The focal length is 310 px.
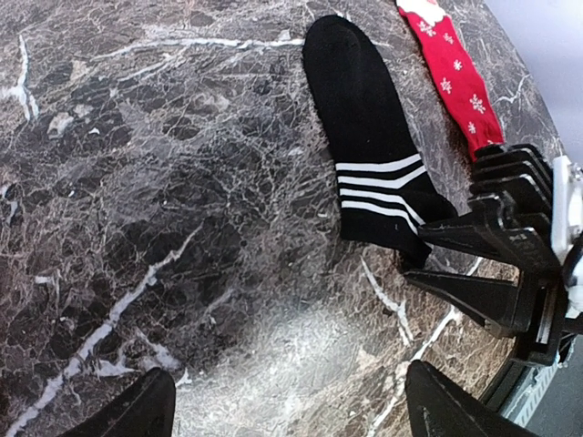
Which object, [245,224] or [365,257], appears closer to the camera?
[245,224]

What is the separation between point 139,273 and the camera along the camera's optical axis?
0.140 meters

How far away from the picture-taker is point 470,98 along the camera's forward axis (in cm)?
25.5

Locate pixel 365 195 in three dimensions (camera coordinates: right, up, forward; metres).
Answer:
(0.051, 0.015, 0.191)

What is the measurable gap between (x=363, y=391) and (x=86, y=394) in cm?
15.9

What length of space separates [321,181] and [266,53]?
0.306ft

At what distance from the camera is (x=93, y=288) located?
131mm

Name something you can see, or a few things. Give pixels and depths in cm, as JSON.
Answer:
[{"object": "black sock", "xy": [364, 127], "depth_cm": 20.0}]

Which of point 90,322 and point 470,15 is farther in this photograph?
point 470,15

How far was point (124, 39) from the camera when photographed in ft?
0.504

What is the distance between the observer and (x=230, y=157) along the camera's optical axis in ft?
0.547

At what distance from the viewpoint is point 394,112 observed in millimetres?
214

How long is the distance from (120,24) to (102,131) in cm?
7.9

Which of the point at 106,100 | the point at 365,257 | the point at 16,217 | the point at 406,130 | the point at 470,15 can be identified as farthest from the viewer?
the point at 470,15

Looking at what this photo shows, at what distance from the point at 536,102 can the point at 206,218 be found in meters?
0.513

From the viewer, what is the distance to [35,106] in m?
0.130

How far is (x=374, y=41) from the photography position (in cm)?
22.7

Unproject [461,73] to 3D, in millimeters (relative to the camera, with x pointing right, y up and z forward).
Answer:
(175, 145, 251)
